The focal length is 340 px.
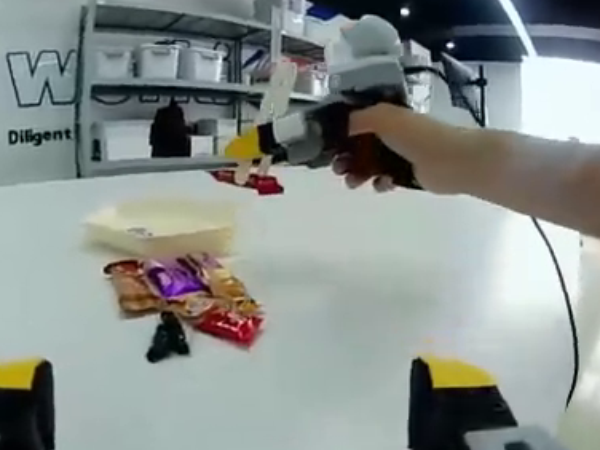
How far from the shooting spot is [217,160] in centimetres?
244.8

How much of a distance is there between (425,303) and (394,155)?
14.1 cm

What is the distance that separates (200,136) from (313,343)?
99.66 inches

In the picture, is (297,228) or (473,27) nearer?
(297,228)

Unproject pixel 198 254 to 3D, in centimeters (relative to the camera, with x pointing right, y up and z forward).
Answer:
(-10.3, -3.1, 33.2)

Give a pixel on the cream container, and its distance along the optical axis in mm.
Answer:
(161, 224), 463 mm

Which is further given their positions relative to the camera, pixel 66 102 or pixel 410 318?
pixel 66 102

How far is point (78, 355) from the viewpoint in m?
0.177

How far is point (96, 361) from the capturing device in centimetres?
17.6

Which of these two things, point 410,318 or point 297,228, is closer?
point 410,318

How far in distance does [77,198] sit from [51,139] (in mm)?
1947

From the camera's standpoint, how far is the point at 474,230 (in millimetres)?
595

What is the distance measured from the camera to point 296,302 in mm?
294

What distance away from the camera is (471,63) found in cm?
454.2

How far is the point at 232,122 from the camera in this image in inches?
105.58

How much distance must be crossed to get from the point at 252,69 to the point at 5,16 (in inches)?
91.47

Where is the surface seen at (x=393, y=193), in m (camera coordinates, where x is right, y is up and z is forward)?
(0.266, 0.085, 0.924)

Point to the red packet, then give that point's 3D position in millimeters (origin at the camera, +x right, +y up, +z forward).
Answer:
(256, 181), at (-44, 44, 336)

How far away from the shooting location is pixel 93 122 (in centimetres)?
213.9
